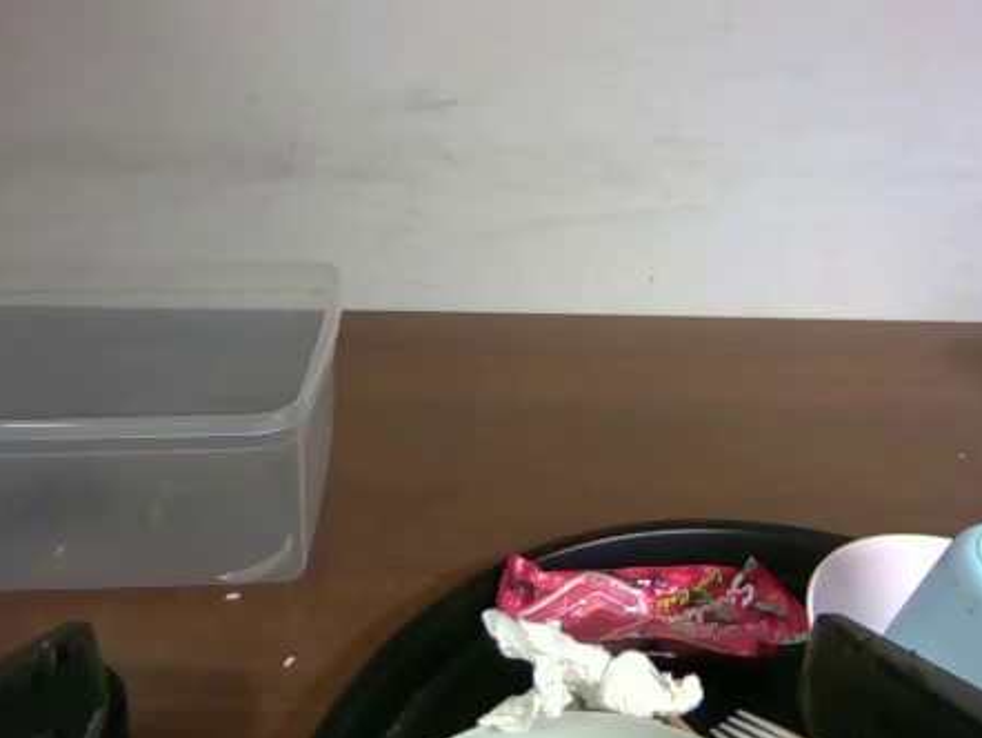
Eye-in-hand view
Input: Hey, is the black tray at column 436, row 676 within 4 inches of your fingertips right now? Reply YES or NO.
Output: NO
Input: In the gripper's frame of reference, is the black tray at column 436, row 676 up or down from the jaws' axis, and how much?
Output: 6.1 inches down
